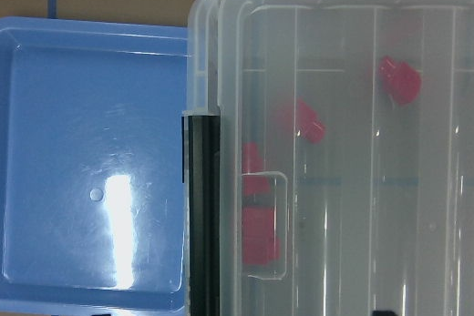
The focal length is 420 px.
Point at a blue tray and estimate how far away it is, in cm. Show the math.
Location: (77, 236)
Edges: (76, 314), (86, 22)
Apparent size = sqrt((86 - 76)**2 + (314 - 22)**2) = 292 px
True size ~ 33.0 cm
Depth = focal length * true size / apparent size = 420 * 33.0 / 292 = 47.5 cm
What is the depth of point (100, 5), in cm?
49.3
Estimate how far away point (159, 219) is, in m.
0.504
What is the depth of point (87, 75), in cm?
49.5
